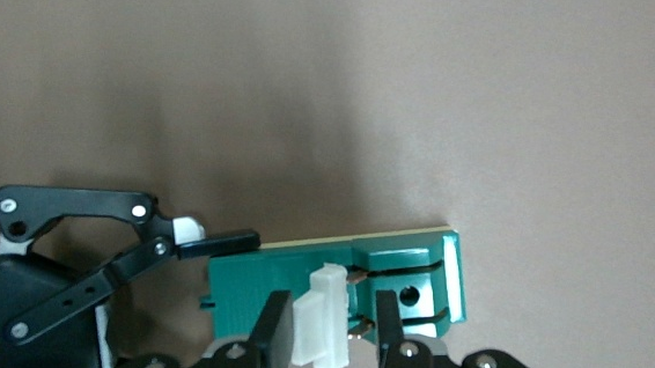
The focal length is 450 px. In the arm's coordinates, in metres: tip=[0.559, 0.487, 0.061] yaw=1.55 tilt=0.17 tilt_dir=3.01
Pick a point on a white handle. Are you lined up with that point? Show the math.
White handle: pixel (318, 328)
Going straight down, the gripper lands at: (332, 321)
Gap right in the image ≈ -0.005 m
Gap up in the image ≈ -0.002 m
Image right, in the arm's axes = (cos(yaw), sin(yaw)) = (cos(1.55), sin(1.55)) = (0.021, 1.000)
Image up, in the arm's axes = (-sin(yaw), cos(yaw)) = (-1.000, 0.021)
Move = gap right × image right + gap up × image up = -0.005 × (0.021, 1.000) + (-0.002) × (-1.000, 0.021) = (0.002, -0.005) m
Goal = tip + move = (0.559, 0.487) + (0.002, -0.005) = (0.561, 0.482) m
Length of the move = √(0.002² + (-0.005)²) = 0.005 m
Lined up (within 0.02 m)? 0.005 < 0.02, so yes
